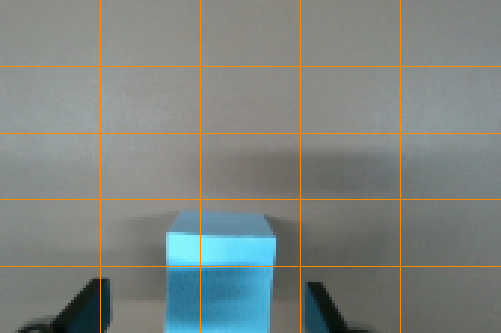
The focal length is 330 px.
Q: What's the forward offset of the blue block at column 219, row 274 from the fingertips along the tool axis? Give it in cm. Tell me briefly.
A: That'd be 1.0 centimeters.
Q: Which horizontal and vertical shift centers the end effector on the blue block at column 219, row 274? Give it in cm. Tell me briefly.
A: 0.5 centimeters right and 1.0 centimeters up in the tool frame.
